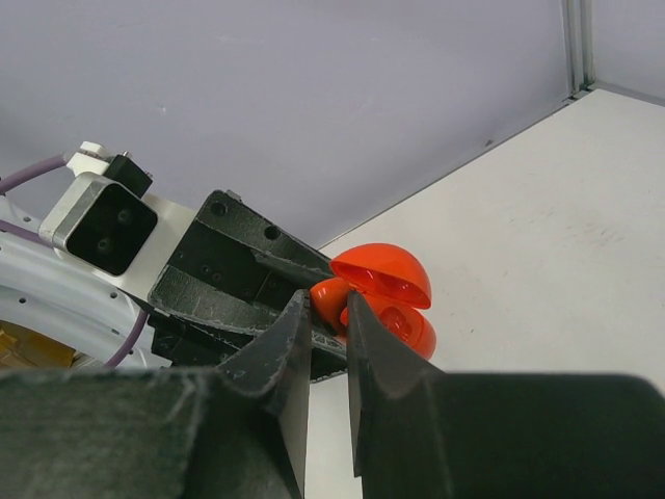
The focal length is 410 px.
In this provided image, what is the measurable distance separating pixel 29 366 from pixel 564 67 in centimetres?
112.4

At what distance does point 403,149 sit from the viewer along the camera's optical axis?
0.741m

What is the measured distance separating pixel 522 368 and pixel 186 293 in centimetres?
36.1

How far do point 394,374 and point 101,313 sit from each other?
1.141ft

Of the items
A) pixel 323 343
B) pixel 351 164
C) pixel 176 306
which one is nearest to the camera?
pixel 323 343

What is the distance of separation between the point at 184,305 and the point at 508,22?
709 mm

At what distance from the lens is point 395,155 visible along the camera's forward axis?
74.3cm

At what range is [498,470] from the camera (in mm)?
30

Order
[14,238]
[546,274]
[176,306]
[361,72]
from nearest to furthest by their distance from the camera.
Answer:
[176,306] < [14,238] < [546,274] < [361,72]

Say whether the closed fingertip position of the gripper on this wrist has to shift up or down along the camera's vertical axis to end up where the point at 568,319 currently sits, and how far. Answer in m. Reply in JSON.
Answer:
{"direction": "down", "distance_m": 0.055}

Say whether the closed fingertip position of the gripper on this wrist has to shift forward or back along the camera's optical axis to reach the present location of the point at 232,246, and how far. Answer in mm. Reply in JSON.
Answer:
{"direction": "forward", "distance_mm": 70}

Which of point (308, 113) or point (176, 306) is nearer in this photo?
point (176, 306)

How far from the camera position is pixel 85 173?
0.203m

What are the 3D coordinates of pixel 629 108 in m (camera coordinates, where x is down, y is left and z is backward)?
(-0.221, -0.454, -0.616)

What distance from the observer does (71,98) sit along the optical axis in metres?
0.546

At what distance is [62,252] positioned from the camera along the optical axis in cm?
19.1

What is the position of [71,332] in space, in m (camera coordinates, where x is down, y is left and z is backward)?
(0.079, 0.261, -0.397)

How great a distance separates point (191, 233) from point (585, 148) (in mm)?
611

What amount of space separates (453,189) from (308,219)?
27.1 centimetres

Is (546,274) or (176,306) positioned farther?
(546,274)

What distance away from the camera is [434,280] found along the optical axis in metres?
0.551

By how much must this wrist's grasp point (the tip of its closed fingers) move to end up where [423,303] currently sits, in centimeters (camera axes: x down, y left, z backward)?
(0.1, -3.5, -0.1)

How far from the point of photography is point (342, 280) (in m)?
0.151

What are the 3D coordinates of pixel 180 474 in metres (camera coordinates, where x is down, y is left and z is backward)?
(0.017, 0.012, -0.030)

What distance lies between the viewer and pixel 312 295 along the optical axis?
0.483 feet

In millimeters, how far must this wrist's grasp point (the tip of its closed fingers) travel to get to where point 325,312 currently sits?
5

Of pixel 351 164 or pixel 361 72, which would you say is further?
pixel 351 164
